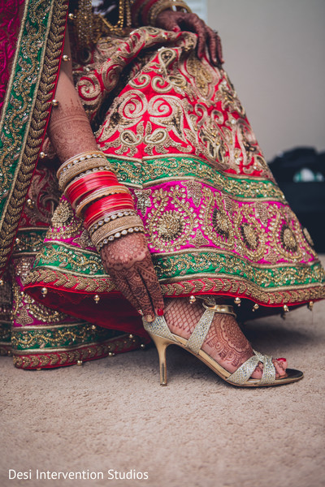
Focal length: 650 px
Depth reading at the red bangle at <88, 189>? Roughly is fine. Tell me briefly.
About 0.82 meters.
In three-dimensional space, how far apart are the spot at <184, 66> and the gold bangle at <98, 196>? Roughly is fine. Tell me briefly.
Around 0.30 meters.
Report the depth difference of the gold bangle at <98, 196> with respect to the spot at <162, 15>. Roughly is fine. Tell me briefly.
I'd say -0.29 meters.
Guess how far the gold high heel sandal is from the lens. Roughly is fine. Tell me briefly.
Close to 0.84 meters.
